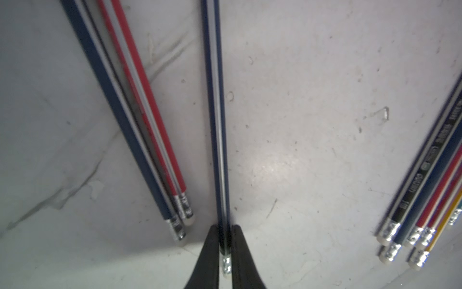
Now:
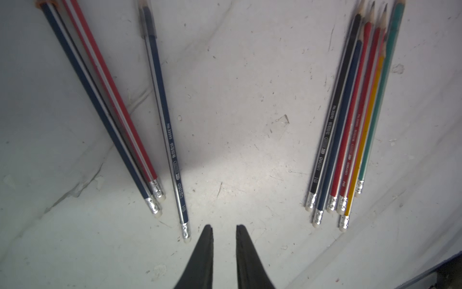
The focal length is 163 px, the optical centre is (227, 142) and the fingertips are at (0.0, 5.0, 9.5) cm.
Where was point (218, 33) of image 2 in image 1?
out of view
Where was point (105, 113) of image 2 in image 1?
[107, 74]
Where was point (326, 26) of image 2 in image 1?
out of view
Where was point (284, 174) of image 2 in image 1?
[361, 193]
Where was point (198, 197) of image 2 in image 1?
[240, 218]
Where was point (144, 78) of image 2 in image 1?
[181, 17]
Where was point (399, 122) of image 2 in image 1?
out of view
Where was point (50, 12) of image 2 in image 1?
out of view
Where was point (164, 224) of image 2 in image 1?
[189, 252]
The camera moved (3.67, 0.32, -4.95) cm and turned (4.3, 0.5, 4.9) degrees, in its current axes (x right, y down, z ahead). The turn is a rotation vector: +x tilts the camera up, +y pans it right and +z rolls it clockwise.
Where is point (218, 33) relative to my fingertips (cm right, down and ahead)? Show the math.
Same point in image 1: out of view, so can't triangulate
Estimated depth ~ 12.1 cm
Right of the camera ~ -0.7 cm
Down from the camera ~ -7.6 cm
Offset = (right, down, depth) - fingertips = (-0.7, -7.6, 12.1) - (0.0, 5.0, 9.5) = (-0.7, -12.6, 2.6) cm
Between the fingers? no
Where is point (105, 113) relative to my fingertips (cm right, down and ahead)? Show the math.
Same point in image 1: (107, 74)
Lens distortion: small
With the camera's turn undone = (107, 74) rotated by (-4.3, -0.5, -4.9) degrees = (103, 98)
Parallax in y = 98 - 113 = -15 px
Pixels from centre = 98 - 142 = -44 px
Depth = (focal length * move down - pixels from centre * move ahead) / parallax = (163 * 0.32 - (-44) * (-4.95)) / (-15) = (52.16 - 217.8) / (-15) = -165.64 / (-15) = 11.0 cm
Right of the camera ~ -8.3 cm
Down from the camera ~ -1.8 cm
Offset = (right, down, depth) - fingertips = (-8.3, -1.8, 11.0) - (0.0, 5.0, 9.5) = (-8.3, -6.8, 1.5) cm
Between the fingers? no
